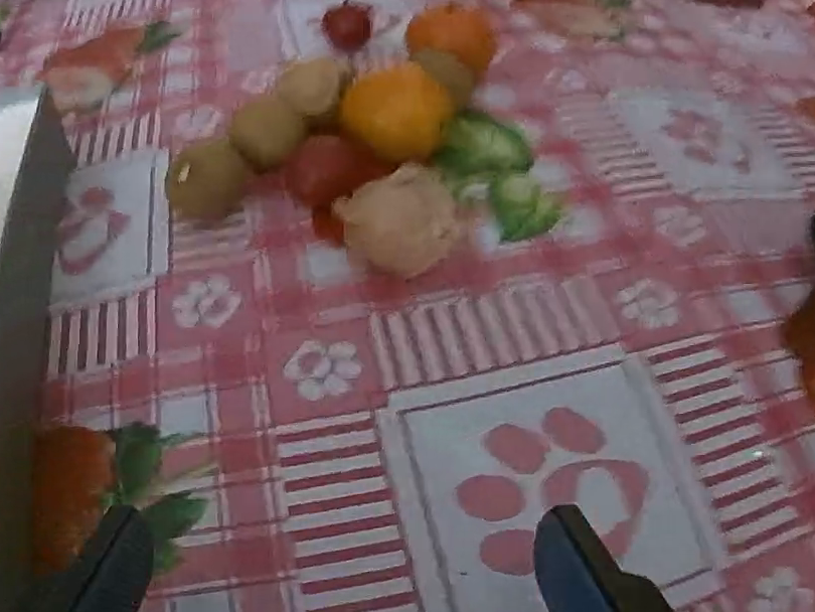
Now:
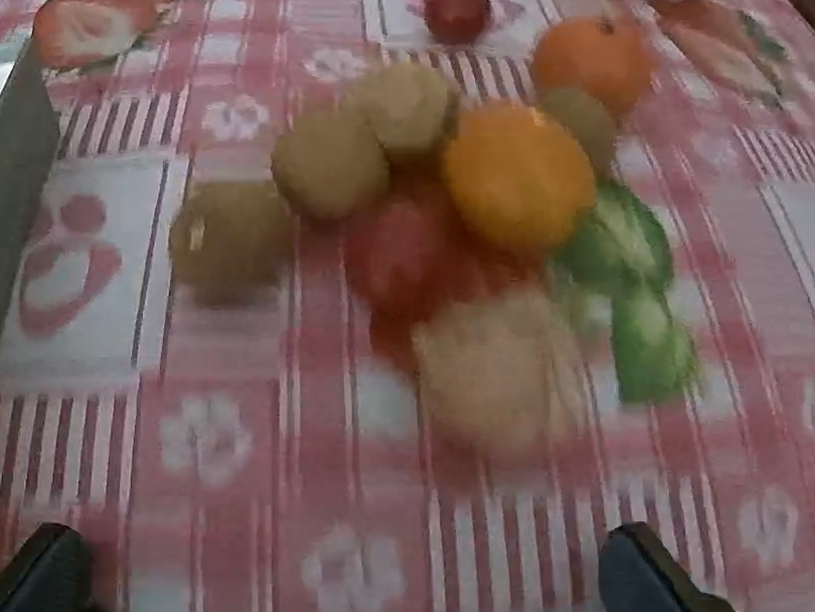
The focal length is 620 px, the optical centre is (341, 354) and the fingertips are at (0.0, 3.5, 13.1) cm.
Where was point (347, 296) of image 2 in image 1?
[292, 207]
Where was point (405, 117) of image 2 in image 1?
[313, 93]
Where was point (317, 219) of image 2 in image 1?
[263, 167]
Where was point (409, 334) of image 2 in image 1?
[331, 206]
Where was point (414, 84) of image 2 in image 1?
[317, 73]
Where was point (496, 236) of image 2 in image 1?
[387, 150]
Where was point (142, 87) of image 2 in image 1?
[125, 115]
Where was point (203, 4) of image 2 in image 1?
[160, 56]
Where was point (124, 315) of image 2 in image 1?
[138, 247]
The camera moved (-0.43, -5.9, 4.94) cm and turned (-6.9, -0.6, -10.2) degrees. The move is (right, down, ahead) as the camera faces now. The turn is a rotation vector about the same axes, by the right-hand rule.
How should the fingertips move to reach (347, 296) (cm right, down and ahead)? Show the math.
Match in image 1: (292, 207)
Lens distortion: small
With the camera's turn undone = (292, 207) rotated by (6.9, 0.6, 10.2) degrees = (331, 120)
Parallax in y = 120 - 296 = -176 px
Pixels from centre = 120 - 354 = -234 px
Depth = (focal length * move down - pixels from centre * move ahead) / parallax = (620 * (-5.9) - (-234) * 4.94) / (-176) = (-3658 - (-1155.96)) / (-176) = -2502.04 / (-176) = 14.2 cm
Right of the camera = (x - centre x) * depth / focal length = (347 - 341) * 14.2 / 620 = 0.1 cm
Down from the camera = (y - centre y) * depth / focal length = (296 - 354) * 14.2 / 620 = -1.3 cm
From the fingertips = (right, down, depth) - fingertips = (0.1, -1.3, 14.2) - (0.0, 3.5, 13.1) = (0.1, -4.8, 1.1) cm
Between the fingers? no
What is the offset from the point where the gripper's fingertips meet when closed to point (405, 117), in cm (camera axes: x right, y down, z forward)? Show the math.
Match in image 1: (313, 93)
Lens distortion: too large to triangulate
Estimated depth ≈ 14.2 cm
Right of the camera ≈ 1.6 cm
Down from the camera ≈ -5.7 cm
From the fingertips = (right, down, depth) - fingertips = (1.6, -5.7, 14.2) - (0.0, 3.5, 13.1) = (1.6, -9.2, 1.1) cm
Between the fingers? no
